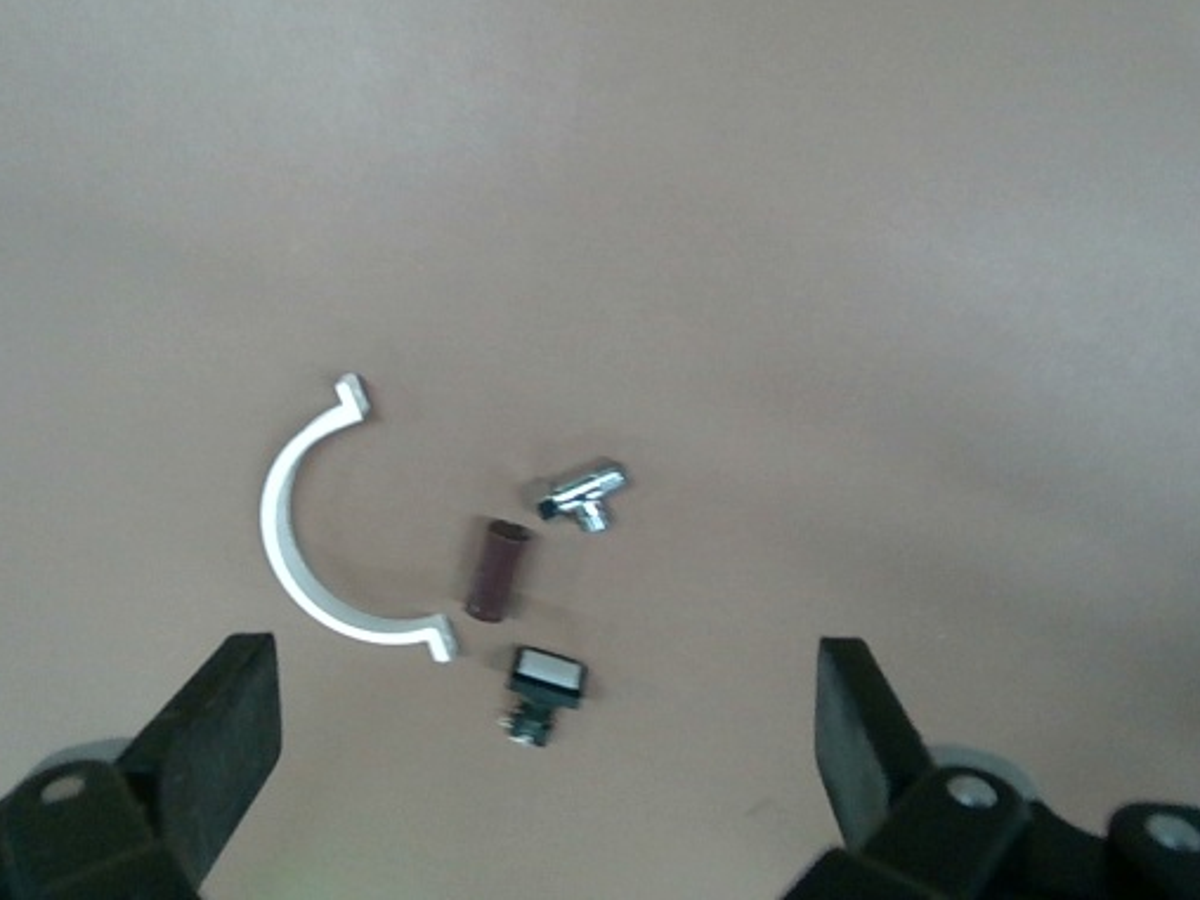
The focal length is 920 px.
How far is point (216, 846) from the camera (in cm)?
12.6
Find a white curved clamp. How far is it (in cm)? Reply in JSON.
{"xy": [421, 629], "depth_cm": 60.7}
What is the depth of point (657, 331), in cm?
59.3
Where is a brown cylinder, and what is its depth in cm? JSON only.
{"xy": [506, 539], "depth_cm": 58.9}
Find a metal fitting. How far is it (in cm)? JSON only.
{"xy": [579, 492], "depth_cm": 58.9}
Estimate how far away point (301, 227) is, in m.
0.591
